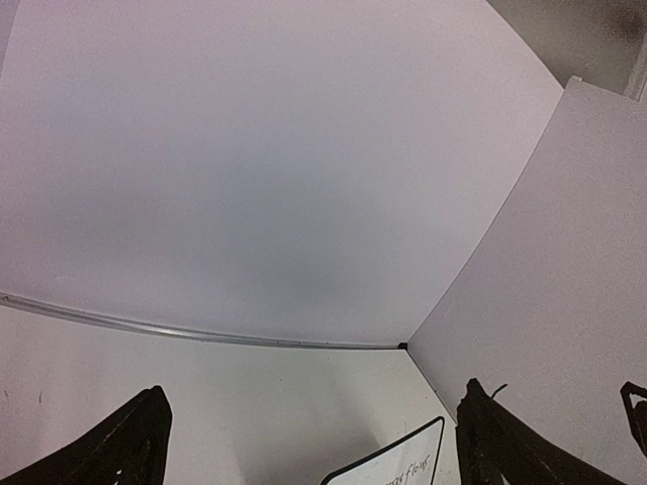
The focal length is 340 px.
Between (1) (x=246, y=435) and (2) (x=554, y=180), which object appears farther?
(2) (x=554, y=180)

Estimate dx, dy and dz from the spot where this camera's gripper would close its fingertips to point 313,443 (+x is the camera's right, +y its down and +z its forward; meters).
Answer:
(-0.002, 0.352, 0.496)

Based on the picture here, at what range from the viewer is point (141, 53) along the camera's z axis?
430mm

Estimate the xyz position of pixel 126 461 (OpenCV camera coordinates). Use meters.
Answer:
(-0.053, 0.063, 0.072)

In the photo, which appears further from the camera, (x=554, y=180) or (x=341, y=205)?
(x=554, y=180)

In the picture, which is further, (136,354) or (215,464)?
(136,354)

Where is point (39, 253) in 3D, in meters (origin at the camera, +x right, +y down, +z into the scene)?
(-0.543, 0.033, 0.530)

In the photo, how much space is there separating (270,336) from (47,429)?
0.577 metres

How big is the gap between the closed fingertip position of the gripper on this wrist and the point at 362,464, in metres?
0.373

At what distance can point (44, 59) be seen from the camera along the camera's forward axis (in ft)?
1.222

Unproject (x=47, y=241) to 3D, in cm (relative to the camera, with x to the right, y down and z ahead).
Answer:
(-51.7, 1.1, 52.6)

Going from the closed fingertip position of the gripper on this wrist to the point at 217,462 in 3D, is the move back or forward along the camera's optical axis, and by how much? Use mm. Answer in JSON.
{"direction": "forward", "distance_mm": 378}

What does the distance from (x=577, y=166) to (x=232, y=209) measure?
840 mm

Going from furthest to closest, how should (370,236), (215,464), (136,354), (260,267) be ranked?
(370,236) → (260,267) → (136,354) → (215,464)

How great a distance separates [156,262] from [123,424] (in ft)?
2.042

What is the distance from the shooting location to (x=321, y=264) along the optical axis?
2.533ft

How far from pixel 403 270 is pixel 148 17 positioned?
79.2 cm

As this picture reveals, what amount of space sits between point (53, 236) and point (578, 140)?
1228 millimetres

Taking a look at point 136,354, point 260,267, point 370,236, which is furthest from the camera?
point 370,236

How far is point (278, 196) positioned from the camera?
2.117 ft

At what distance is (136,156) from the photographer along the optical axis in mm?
514

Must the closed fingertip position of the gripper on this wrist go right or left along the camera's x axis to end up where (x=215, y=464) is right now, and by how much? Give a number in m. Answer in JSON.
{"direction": "left", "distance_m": 0.164}

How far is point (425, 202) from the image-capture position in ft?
2.539

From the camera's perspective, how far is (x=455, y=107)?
657 mm

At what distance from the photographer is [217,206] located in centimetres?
61.6

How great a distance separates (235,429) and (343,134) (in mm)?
577

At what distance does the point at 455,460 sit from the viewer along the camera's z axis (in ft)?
2.190
